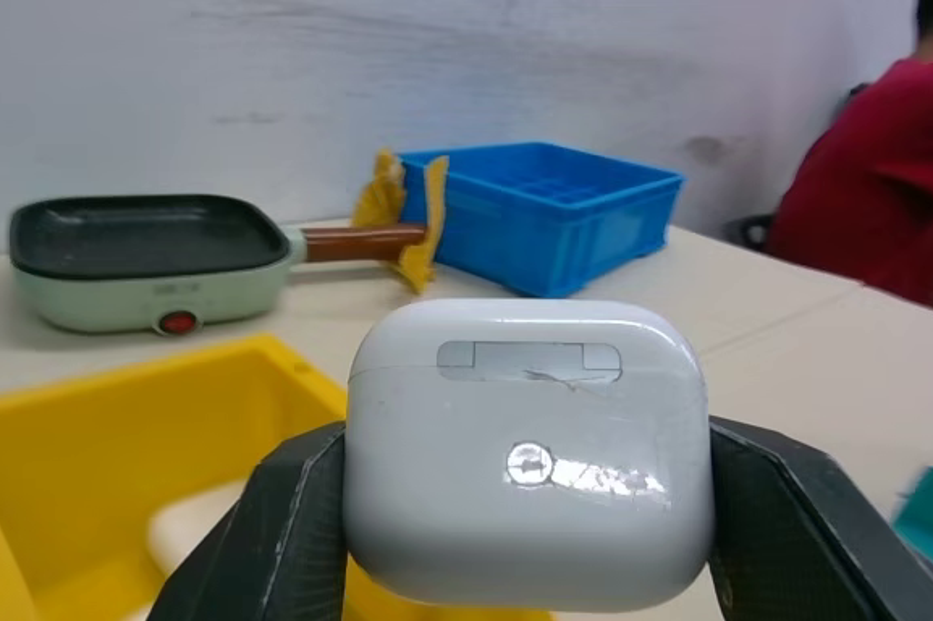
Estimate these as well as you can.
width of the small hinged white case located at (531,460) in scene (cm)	5
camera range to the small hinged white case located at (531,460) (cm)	9
